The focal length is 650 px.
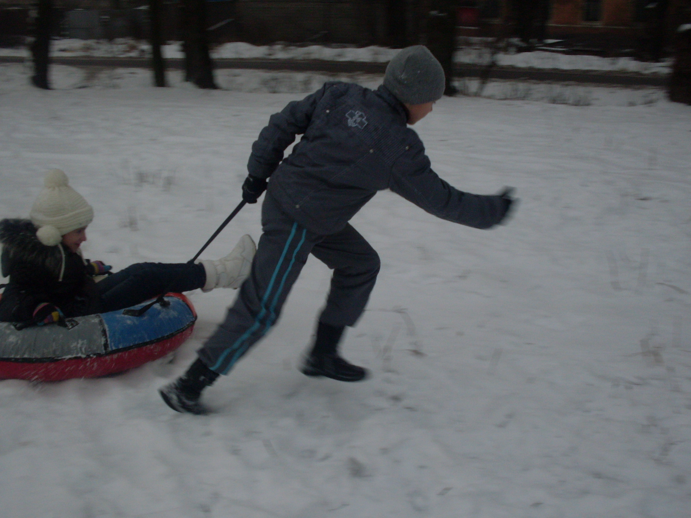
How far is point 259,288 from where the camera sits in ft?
9.37

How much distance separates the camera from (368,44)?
2608 centimetres

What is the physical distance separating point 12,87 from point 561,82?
12.5 metres

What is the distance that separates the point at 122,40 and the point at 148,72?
11096 mm

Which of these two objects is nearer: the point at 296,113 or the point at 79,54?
the point at 296,113

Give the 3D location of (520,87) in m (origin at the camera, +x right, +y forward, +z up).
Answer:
(3.99, 14.81, 3.91)

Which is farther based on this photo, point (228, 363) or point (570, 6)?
point (570, 6)

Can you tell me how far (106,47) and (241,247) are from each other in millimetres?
22941

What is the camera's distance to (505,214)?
113 inches

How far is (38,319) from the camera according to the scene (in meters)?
3.12

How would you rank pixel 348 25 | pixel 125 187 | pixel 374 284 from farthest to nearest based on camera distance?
pixel 348 25
pixel 125 187
pixel 374 284

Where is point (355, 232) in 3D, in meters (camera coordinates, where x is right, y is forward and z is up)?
(0.05, 3.17, 0.13)

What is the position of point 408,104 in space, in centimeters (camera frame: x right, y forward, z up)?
(27, 280, 66)

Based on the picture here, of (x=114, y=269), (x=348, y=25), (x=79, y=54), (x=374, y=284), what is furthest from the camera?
(x=348, y=25)

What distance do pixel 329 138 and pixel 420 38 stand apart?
17.4 metres

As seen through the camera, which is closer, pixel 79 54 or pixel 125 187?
pixel 125 187

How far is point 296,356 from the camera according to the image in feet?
12.2

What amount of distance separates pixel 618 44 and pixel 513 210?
29688 millimetres

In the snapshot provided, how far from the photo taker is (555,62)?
21432mm

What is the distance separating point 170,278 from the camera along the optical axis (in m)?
3.73

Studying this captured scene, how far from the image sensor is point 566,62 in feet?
70.4

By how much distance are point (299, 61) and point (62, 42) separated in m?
10.8

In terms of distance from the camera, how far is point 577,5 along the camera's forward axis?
3394 cm
